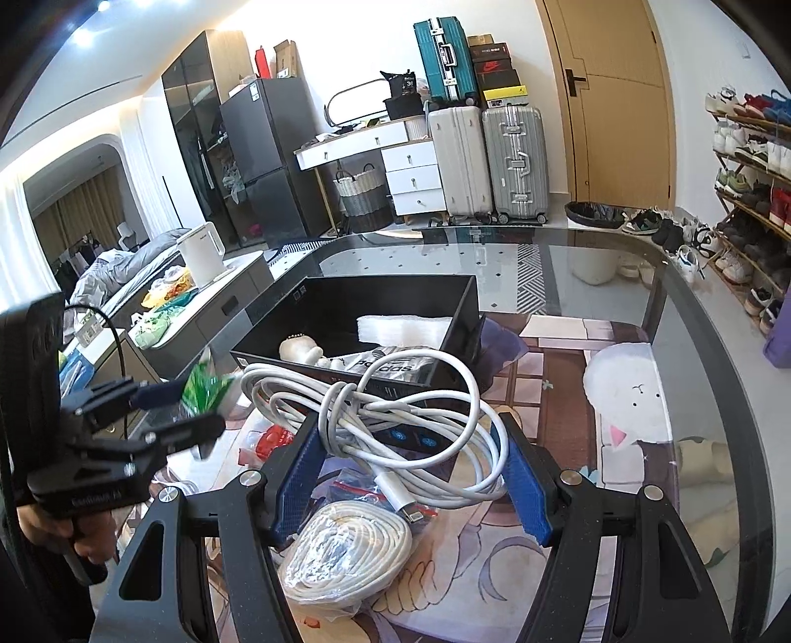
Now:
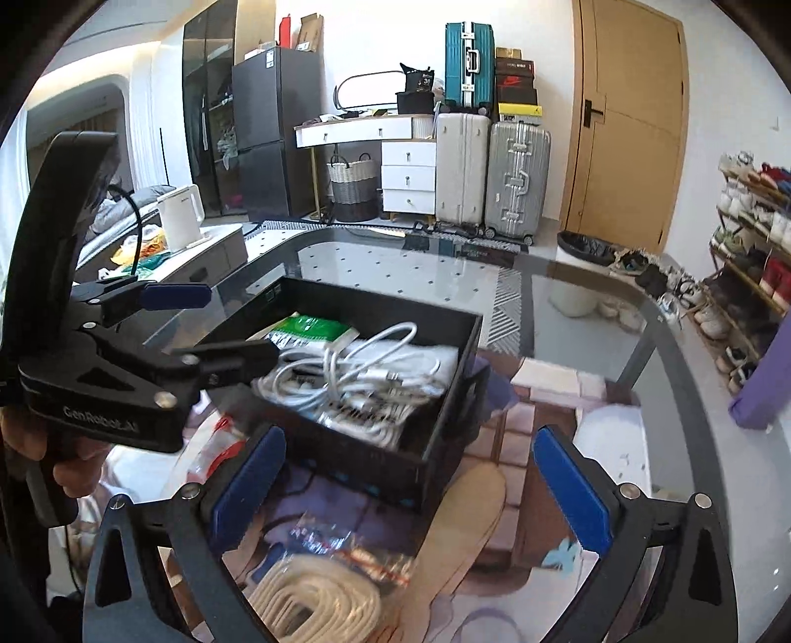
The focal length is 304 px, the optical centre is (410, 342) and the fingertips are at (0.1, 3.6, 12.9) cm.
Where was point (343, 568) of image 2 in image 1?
[376, 508]
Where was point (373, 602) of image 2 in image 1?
[403, 534]
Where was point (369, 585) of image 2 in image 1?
[399, 520]
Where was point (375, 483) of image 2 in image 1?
[399, 428]
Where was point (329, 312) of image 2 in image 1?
[351, 300]
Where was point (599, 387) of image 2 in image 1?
[605, 329]
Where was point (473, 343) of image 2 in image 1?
[469, 298]
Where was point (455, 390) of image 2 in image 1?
[454, 337]
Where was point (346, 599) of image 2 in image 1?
[379, 534]
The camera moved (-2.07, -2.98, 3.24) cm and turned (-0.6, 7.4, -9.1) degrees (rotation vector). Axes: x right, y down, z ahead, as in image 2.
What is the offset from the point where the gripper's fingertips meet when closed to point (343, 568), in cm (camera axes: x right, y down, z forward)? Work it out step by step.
Match in image 1: (376, 508)
Lens distortion: too large to triangulate
Estimated depth ~ 13.0 cm
Right of the camera ~ -3.7 cm
Down from the camera ~ 12.4 cm
Offset = (right, down, depth) - fingertips = (-3.7, 12.4, 13.0) - (0.1, 3.6, 12.9) = (-3.8, 8.8, 0.1) cm
Between the fingers? no
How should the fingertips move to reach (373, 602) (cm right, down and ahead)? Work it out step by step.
Match in image 1: (403, 534)
Lens distortion: too large to triangulate
Estimated depth ~ 11.2 cm
Right of the camera ~ -1.9 cm
Down from the camera ~ 13.3 cm
Offset = (right, down, depth) - fingertips = (-1.9, 13.3, 11.2) - (0.1, 3.6, 12.9) = (-2.0, 9.7, -1.7) cm
Between the fingers? no
